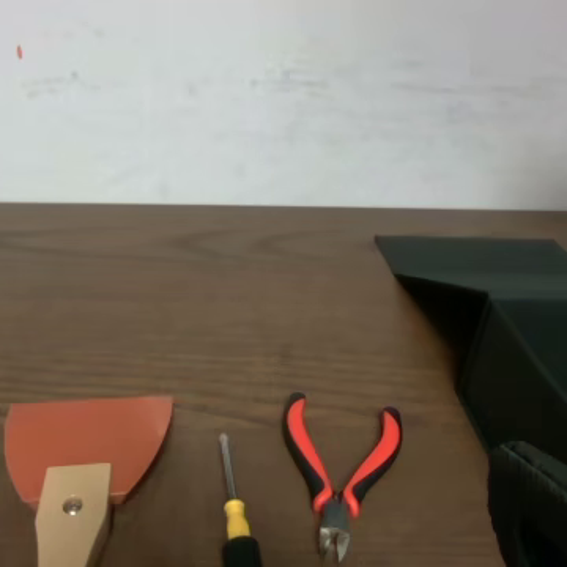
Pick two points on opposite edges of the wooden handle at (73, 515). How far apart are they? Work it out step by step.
True size ≈ 3.5 cm
Edge pixels: (37, 515), (109, 515)
Size in pixels = 109 - 37 = 72 px
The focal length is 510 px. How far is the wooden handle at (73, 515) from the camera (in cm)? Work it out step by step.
Depth = focal length * true size / size in pixels = 510 * 3.5 / 72 = 24.8 cm
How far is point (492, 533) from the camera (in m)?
0.27
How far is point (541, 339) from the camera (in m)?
0.33
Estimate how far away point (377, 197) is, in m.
0.66
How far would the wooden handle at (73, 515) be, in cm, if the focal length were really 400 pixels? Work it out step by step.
Depth = focal length * true size / size in pixels = 400 * 3.5 / 72 = 19.4 cm
